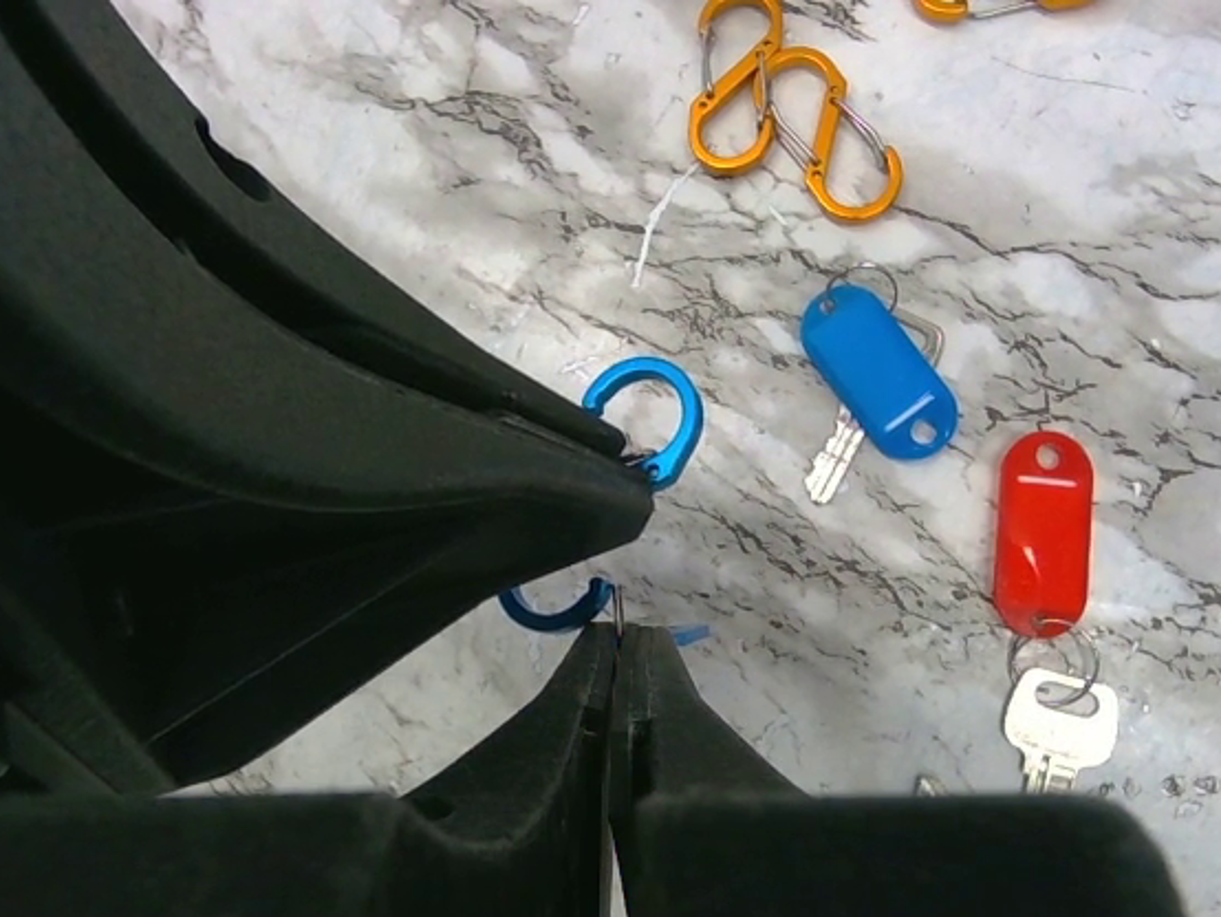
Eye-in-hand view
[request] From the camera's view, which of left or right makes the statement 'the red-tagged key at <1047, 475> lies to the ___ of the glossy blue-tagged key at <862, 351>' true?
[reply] right
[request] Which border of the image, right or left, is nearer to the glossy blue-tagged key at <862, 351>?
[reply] right
